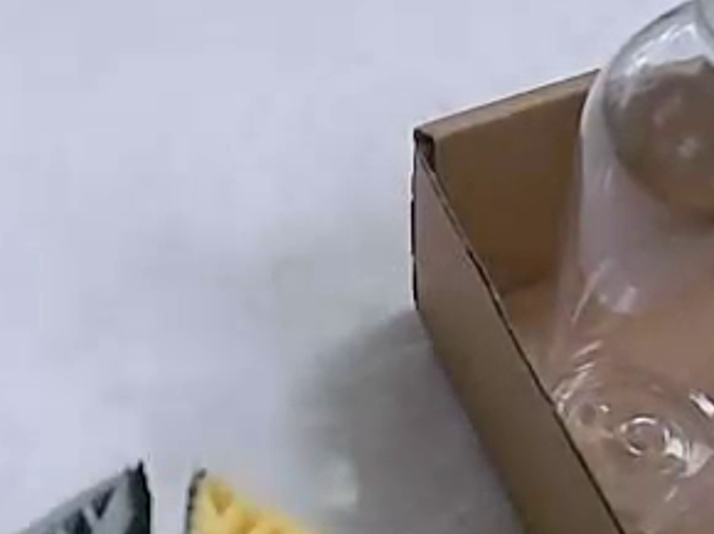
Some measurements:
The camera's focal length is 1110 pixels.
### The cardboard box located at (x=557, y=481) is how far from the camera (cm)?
The camera is 18.1 cm from the cardboard box located at (x=557, y=481).

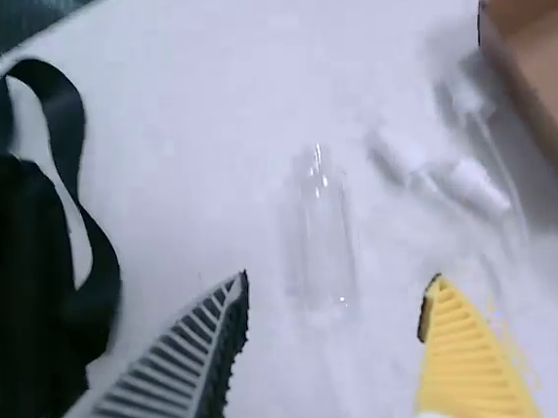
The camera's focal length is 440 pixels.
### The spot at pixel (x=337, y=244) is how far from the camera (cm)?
The camera is 31.6 cm from the spot at pixel (x=337, y=244).

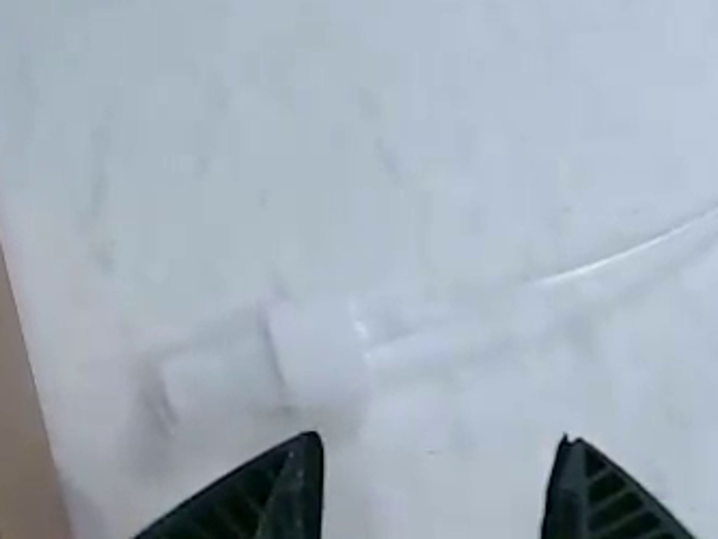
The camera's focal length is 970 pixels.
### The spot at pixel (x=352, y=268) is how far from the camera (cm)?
The camera is 21.9 cm from the spot at pixel (x=352, y=268).

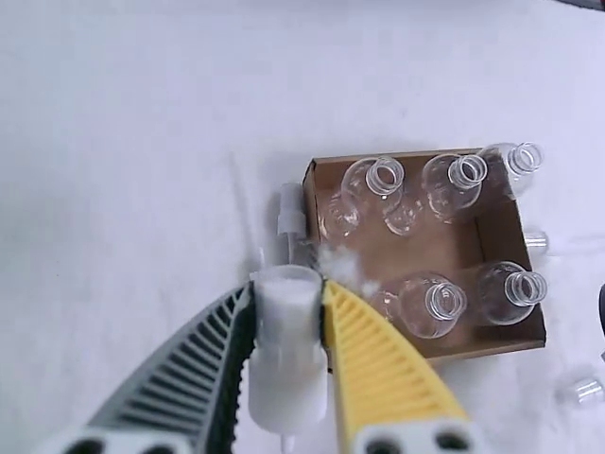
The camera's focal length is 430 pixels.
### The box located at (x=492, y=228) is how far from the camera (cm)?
The camera is 35.3 cm from the box located at (x=492, y=228).

